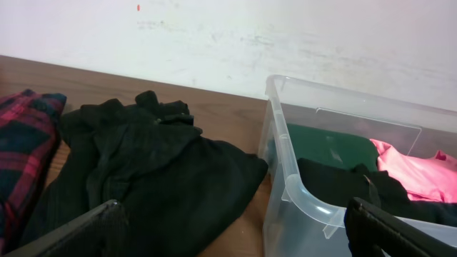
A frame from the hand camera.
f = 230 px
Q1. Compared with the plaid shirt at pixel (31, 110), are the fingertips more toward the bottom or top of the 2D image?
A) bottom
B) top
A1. A

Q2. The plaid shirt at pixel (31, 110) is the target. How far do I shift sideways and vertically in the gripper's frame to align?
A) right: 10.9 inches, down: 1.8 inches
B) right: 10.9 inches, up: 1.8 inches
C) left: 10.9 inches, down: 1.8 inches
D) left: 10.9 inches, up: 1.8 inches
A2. C

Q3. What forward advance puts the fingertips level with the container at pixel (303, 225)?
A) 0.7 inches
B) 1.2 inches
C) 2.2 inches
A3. C

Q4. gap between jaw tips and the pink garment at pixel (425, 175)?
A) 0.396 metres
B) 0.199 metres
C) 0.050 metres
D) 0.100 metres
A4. A

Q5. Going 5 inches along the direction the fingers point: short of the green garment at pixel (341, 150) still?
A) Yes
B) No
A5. A

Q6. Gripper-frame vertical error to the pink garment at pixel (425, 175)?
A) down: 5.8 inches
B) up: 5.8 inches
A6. A

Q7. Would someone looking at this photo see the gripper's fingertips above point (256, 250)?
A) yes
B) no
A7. A

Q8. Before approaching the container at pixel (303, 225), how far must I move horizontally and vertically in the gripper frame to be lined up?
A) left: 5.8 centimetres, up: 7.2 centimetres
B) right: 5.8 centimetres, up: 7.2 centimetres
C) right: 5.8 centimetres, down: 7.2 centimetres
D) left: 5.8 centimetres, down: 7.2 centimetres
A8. C

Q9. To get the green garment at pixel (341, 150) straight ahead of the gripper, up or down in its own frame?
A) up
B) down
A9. B

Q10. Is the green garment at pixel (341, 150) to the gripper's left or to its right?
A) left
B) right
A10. B

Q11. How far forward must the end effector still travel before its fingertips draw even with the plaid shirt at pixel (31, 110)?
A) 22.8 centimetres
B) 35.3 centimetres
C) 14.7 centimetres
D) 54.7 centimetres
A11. A

